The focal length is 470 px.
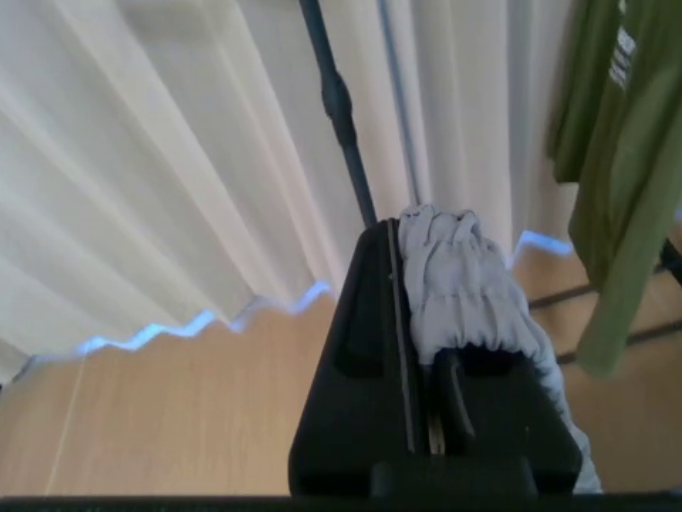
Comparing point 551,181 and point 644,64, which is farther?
point 551,181

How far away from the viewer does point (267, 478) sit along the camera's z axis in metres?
1.11

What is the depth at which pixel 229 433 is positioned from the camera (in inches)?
47.00

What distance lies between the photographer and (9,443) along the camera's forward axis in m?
1.35

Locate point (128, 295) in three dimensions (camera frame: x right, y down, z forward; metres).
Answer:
(-0.551, 0.101, 1.225)

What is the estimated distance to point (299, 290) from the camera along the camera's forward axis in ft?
4.07

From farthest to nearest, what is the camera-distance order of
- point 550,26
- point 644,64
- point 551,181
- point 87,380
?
point 87,380 > point 551,181 > point 550,26 > point 644,64

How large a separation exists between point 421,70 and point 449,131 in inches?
6.84

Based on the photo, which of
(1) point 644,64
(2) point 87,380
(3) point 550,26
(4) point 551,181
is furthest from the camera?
(2) point 87,380

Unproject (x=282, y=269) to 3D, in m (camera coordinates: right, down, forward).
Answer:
(-0.143, 0.033, 1.141)

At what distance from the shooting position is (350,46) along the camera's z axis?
701mm

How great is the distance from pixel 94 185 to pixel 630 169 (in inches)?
34.12

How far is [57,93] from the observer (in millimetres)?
738

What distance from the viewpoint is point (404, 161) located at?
86.6 centimetres

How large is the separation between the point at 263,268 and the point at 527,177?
0.66 m

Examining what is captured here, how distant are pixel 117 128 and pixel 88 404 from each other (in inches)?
35.57

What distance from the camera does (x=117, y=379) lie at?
1.37 meters

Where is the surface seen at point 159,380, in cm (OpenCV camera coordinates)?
(-51.3, 35.4, 133.2)

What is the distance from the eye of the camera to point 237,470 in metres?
1.14

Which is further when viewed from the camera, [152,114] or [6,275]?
[6,275]

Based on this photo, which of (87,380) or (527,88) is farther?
(87,380)

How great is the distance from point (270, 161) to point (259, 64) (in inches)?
9.41

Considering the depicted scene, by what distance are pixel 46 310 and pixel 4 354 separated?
0.31 meters
